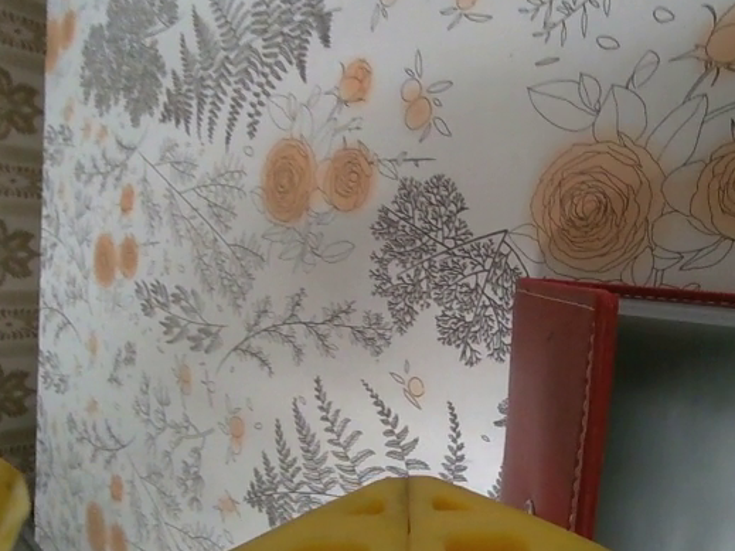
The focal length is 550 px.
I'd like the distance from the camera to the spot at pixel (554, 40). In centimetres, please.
17.0 cm

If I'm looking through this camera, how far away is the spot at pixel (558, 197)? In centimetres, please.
16.8 cm

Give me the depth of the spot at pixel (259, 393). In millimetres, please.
276 mm

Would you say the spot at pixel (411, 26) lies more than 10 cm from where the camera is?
Yes

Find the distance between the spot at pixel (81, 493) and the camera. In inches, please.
17.5 in

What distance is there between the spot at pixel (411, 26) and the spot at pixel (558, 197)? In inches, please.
3.6 in

